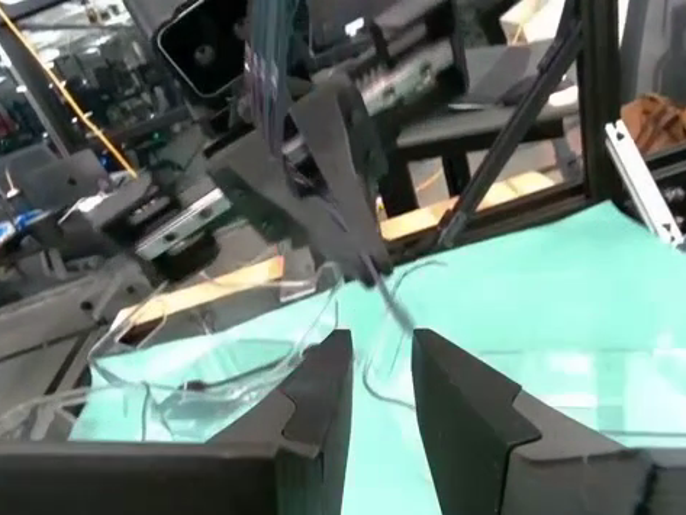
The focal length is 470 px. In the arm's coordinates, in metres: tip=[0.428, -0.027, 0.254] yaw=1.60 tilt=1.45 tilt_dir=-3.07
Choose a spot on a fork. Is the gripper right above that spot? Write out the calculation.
Fork: at (267, 58)
Going straight down, the gripper lands: below the image
Error right in the image: about -0.020 m
Error up in the image: about 0.115 m
Image right, in the arm's axes = (cos(yaw), sin(yaw)) = (cos(1.60), sin(1.60)) = (-0.029, 1.000)
Image up, in the arm's axes = (-sin(yaw), cos(yaw)) = (-1.000, -0.029)
Move = error right * image right + error up * image up = -0.020 * (-0.029, 1.000) + 0.115 * (-1.000, -0.029) = (-0.114, -0.023) m
Goal = tip + move = (0.428, -0.027) + (-0.114, -0.023) = (0.314, -0.050) m
Distance to move = sqrt((-0.114)^2 + (-0.023)^2) = 0.116 m
Lined up (within 0.02 m)? 0.116 >= 0.02, so no
